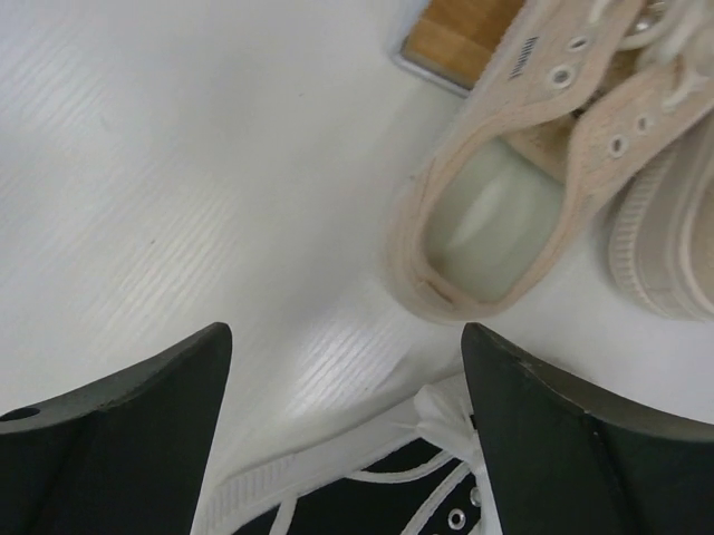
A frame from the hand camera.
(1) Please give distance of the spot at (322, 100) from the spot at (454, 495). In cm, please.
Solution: 21
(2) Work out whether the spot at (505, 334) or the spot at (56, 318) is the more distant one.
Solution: spot at (505, 334)
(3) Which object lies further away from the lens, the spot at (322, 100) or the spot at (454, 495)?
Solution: spot at (322, 100)
